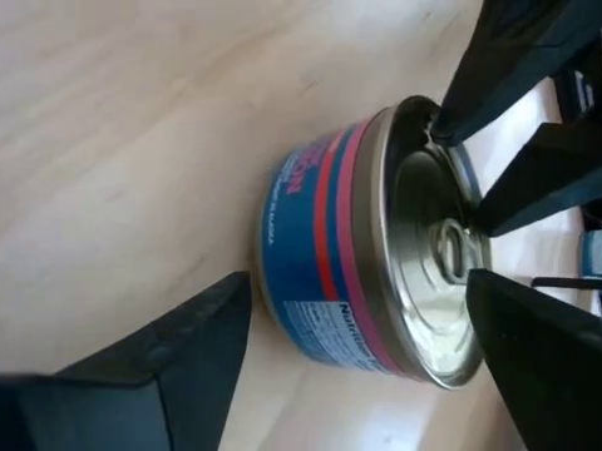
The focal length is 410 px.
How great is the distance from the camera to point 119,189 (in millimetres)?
106

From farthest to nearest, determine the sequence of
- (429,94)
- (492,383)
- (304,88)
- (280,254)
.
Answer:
(492,383) → (429,94) → (304,88) → (280,254)

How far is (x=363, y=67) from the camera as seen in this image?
0.179m

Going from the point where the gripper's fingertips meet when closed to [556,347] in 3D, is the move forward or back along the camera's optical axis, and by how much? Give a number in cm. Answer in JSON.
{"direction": "back", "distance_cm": 3.9}

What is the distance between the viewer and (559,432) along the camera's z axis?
0.070m

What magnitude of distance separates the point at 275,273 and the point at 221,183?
0.107 feet

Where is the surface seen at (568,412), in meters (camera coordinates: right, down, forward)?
(0.046, 0.032, 0.067)

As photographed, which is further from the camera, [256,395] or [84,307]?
[256,395]

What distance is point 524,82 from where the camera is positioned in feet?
0.420

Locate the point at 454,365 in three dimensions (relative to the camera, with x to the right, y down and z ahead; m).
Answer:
(0.044, 0.040, 0.115)

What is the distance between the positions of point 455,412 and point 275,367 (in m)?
0.148

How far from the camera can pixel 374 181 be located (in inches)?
4.06

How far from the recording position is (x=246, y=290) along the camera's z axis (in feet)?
0.333

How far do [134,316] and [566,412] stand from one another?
0.098 meters

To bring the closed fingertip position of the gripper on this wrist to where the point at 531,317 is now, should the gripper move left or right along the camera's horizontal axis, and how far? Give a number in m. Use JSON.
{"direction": "right", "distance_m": 0.030}

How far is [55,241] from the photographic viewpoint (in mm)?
96

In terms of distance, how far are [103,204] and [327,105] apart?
0.310ft

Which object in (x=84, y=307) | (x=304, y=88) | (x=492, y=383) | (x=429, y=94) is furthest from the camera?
(x=492, y=383)

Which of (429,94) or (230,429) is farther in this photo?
(429,94)

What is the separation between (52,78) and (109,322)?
2.36 inches

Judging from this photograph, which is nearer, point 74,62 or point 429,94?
point 74,62

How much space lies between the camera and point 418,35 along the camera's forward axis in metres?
0.216

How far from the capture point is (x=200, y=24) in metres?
0.123

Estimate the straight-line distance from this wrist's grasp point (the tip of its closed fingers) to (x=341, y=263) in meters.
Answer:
0.009

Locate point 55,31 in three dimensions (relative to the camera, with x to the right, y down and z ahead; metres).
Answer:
(-0.058, -0.046, 0.097)

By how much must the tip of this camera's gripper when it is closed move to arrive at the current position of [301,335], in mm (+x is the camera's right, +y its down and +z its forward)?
(-14, 16, 17)

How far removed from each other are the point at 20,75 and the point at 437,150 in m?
0.116
